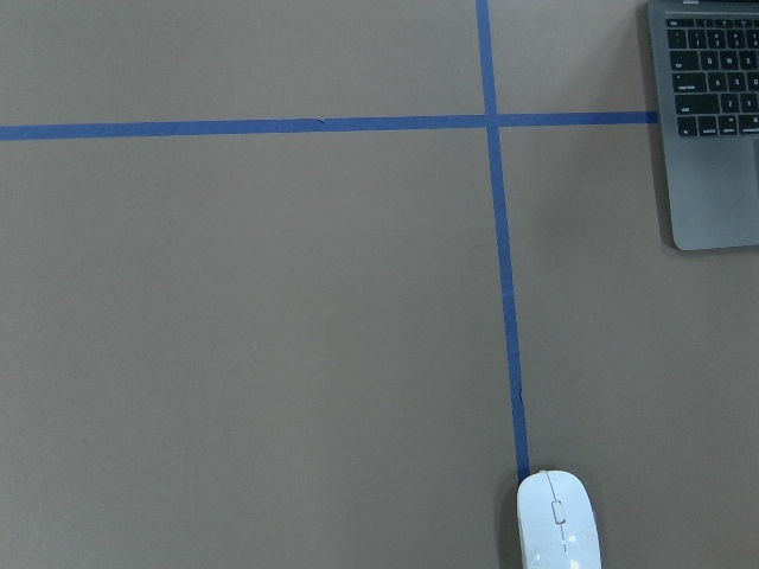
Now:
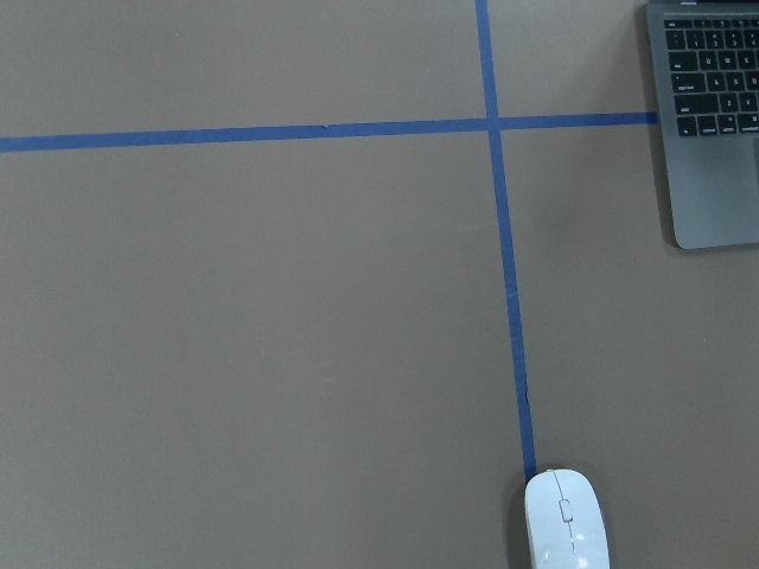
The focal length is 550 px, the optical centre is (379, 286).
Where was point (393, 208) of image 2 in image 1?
[389, 204]
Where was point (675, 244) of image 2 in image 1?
[673, 245]
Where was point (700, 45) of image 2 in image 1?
[701, 45]
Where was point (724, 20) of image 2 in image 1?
[726, 20]
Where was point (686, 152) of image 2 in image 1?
[685, 152]
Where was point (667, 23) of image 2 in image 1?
[668, 21]
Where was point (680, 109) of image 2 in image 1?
[680, 109]
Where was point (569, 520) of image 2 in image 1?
[562, 522]
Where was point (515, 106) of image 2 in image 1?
[514, 103]
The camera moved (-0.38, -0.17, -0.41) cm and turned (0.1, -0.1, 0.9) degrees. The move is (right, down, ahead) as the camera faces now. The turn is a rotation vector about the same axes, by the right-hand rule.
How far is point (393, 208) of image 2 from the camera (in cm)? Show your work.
Same point in image 1: (389, 204)
Lens distortion: small
Corrected for the turn = (389, 204) rotated by (-0.1, 0.1, -0.9) degrees = (389, 205)
Disparity in x = 389 − 393 = -4 px, too small to triangulate
Depth ≈ 42.2 cm
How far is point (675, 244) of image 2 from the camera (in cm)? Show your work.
Same point in image 1: (673, 245)
Lens distortion: small
Corrected for the turn = (673, 245) rotated by (-0.1, 0.1, -0.9) degrees = (674, 241)
Disparity in y = 241 − 244 = -3 px, too small to triangulate
Depth ≈ 45.9 cm
